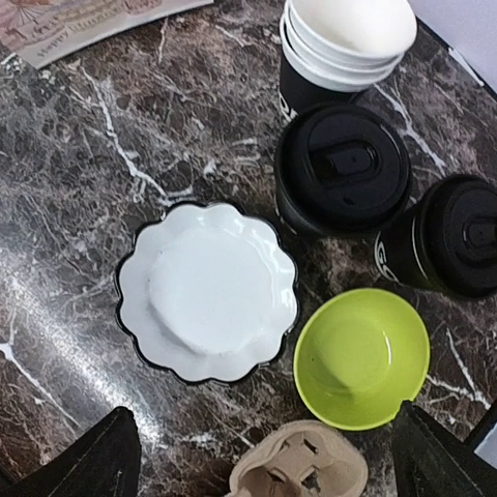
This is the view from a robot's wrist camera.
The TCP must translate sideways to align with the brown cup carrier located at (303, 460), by 35 mm right.
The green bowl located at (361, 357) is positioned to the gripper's right.
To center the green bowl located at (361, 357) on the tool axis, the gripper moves 83 mm right and 124 mm down.
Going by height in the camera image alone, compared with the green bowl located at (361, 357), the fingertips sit lower.
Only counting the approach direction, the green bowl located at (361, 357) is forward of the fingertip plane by 161 mm.
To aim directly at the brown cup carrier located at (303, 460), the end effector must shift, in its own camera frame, down.
